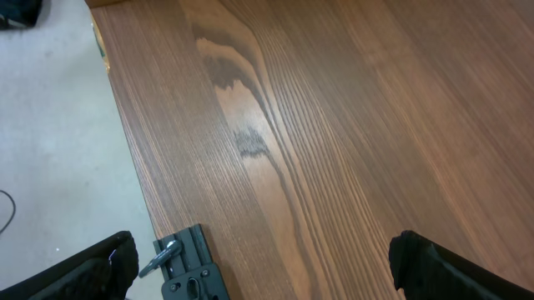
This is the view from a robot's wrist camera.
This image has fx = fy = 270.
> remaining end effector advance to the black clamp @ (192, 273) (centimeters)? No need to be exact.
~15 cm
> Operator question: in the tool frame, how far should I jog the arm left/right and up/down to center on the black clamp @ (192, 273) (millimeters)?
91 mm left, 203 mm down
